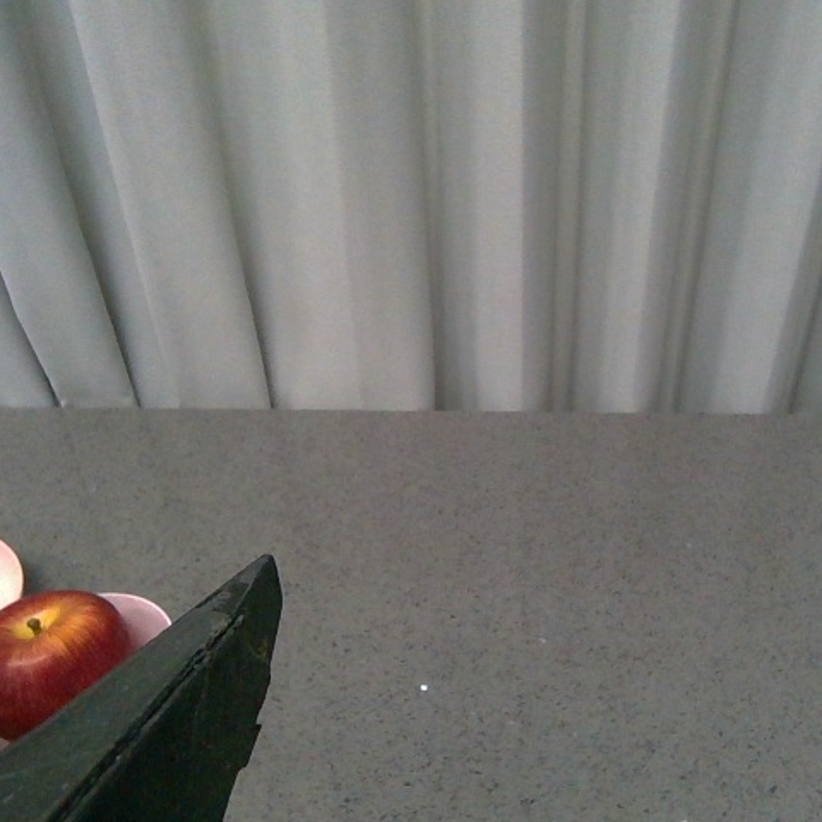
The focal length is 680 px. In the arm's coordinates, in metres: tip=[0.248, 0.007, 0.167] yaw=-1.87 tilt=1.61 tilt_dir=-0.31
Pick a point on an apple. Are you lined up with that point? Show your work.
Apple: pixel (40, 658)
Spot straight below the gripper: below the image
Gap right in the image ≈ -0.243 m
Gap up in the image ≈ 0.171 m
Image right, in the arm's axes = (cos(yaw), sin(yaw)) = (cos(-1.87), sin(-1.87)) = (-0.295, -0.956)
Image up, in the arm's axes = (-sin(yaw), cos(yaw)) = (0.956, -0.295)
Move = gap right × image right + gap up × image up = -0.243 × (-0.295, -0.956) + 0.171 × (0.956, -0.295) = (0.235, 0.182) m
New position = tip + move = (0.248, 0.007) + (0.235, 0.182) = (0.483, 0.189) m
Length of the move = √(0.235² + 0.182²) = 0.297 m
Lined up (within 0.02 m)? 0.297 ≥ 0.02, so no
